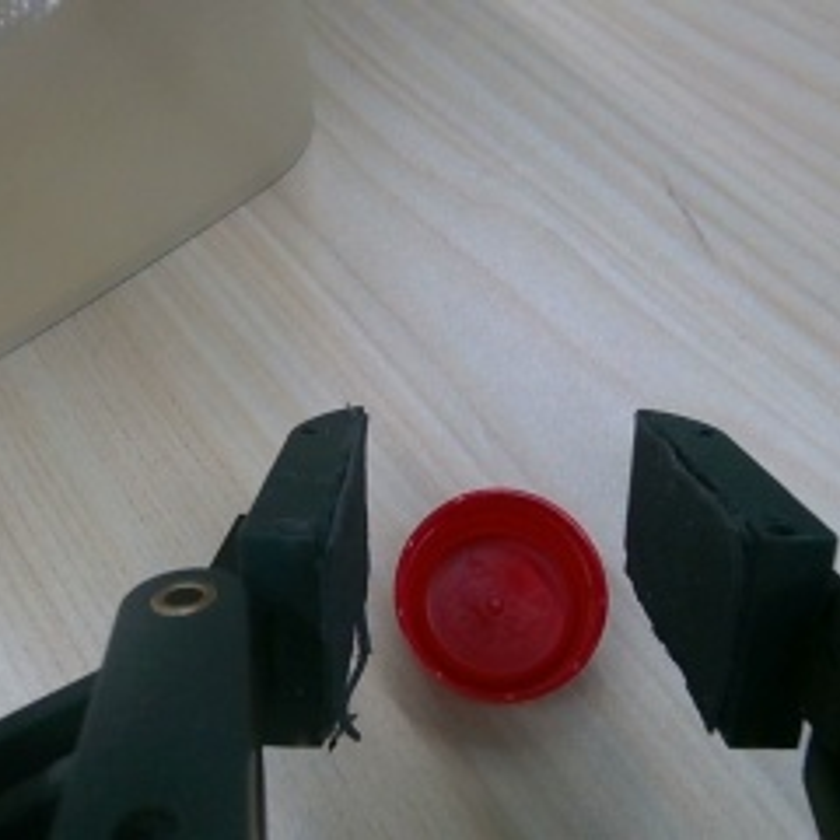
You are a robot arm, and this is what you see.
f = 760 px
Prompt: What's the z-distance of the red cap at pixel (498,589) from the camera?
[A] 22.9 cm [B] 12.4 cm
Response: B

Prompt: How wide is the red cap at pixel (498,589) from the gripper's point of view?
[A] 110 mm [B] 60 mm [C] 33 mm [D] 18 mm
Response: C

